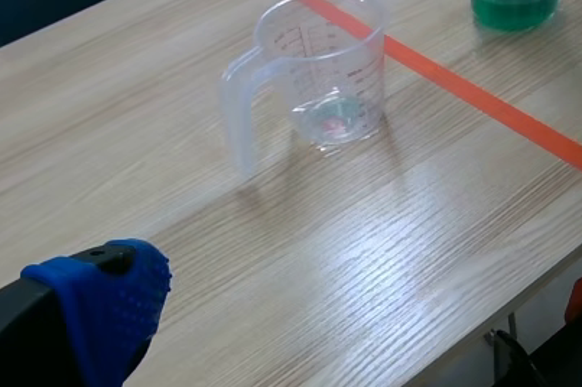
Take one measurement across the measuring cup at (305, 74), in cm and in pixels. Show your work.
True size ~ 11.5 cm
Edges: (221, 103), (382, 48)
Apparent size = sqrt((382 - 221)**2 + (103 - 48)**2) = 170 px
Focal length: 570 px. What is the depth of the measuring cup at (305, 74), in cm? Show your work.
Distance from the camera = focal length * true size / apparent size = 570 * 11.5 / 170 = 38.6 cm
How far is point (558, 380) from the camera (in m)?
0.518
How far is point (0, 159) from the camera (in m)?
0.486
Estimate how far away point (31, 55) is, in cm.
59.8
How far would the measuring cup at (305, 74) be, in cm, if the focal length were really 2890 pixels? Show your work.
Distance from the camera = focal length * true size / apparent size = 2890 * 11.5 / 170 = 195.5 cm
